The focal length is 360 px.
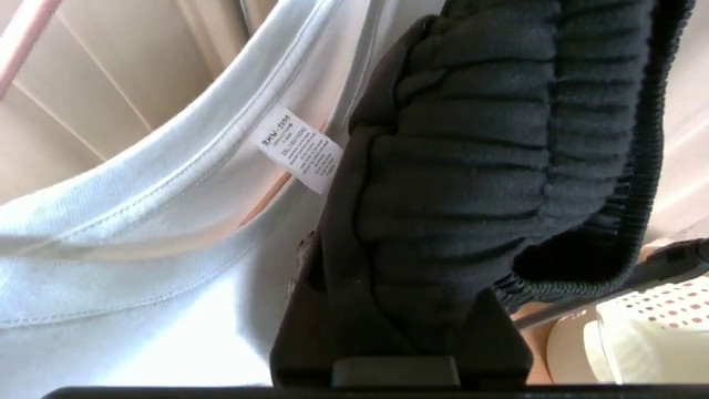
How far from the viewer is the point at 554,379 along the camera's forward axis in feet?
3.037

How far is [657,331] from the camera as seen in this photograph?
979mm

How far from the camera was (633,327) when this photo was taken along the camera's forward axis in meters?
1.025

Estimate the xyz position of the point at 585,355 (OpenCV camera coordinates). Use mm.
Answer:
(506, 338, 773)

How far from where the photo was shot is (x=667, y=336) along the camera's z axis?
3.165 feet

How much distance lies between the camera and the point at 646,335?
1007 millimetres

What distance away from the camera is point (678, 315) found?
899mm

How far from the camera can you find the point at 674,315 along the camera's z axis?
907 millimetres

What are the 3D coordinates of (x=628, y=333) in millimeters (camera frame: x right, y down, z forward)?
(800, 388, 1031)

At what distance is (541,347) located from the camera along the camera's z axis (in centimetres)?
100.3

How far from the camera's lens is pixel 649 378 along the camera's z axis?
3.216 feet

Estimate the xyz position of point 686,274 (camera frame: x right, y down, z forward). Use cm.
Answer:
(31.0, 7.0, 33.1)
